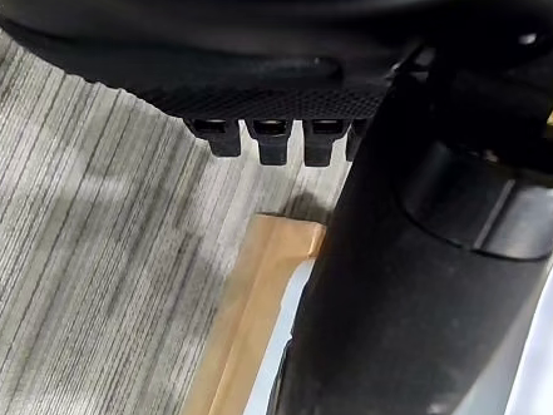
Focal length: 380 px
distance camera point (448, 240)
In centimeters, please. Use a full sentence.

From the viewpoint of this photo, point (448, 240) is 6.0 cm away.

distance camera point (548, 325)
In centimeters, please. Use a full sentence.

Point (548, 325) has a depth from the camera of 21.2 cm.

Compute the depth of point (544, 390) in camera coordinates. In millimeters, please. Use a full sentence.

Looking through the camera, point (544, 390) is about 205 mm away.

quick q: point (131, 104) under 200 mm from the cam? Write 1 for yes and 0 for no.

0

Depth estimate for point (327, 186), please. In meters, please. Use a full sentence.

In this image, the depth of point (327, 186) is roughly 0.678 m.

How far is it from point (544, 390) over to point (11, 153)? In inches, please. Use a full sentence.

As the crow flies, point (544, 390) to point (11, 153) is 21.4 in.

